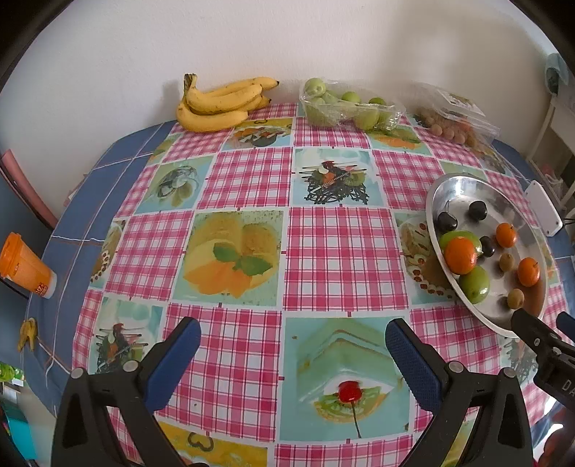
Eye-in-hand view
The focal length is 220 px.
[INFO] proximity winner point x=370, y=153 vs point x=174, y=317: point x=174, y=317
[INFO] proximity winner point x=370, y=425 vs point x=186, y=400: point x=370, y=425
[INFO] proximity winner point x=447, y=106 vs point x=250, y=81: point x=447, y=106
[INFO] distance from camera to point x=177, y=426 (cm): 13
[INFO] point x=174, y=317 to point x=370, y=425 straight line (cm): 21
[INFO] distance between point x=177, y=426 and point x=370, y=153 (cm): 42
